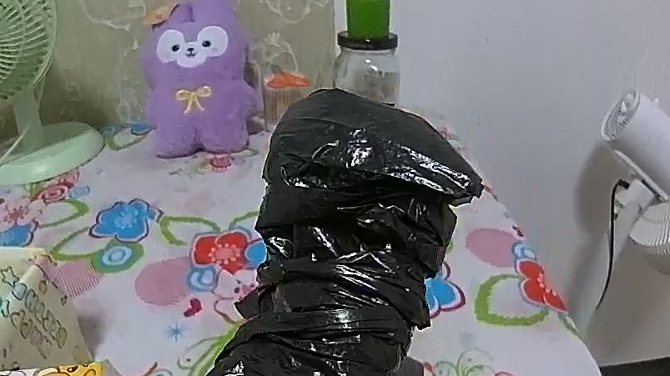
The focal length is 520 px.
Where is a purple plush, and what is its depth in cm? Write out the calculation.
Location: (201, 100)
Opposite edges: (148, 87), (245, 67)
Span in the image = √((245 − 148)² + (87 − 67)²) = 99 px
True span ≈ 12.4 cm
Distance from the camera = focal length × true span ÷ span in the image = 520 × 12.4 ÷ 99 = 65.1 cm
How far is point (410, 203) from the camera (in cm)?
11.1
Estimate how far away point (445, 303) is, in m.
0.382
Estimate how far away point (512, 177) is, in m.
0.781
